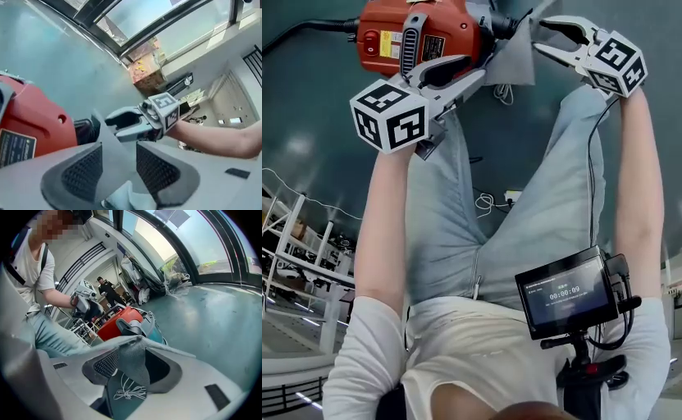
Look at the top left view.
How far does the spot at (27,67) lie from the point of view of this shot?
roughly 385 millimeters
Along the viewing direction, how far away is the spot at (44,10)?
roughly 559 millimeters
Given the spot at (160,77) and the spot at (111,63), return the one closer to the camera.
the spot at (111,63)
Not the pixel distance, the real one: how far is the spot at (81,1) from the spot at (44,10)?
roughly 388 millimeters
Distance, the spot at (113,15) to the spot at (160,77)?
roughly 1140 millimeters
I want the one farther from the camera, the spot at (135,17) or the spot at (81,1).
the spot at (135,17)
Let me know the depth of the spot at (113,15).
roughly 985 millimeters
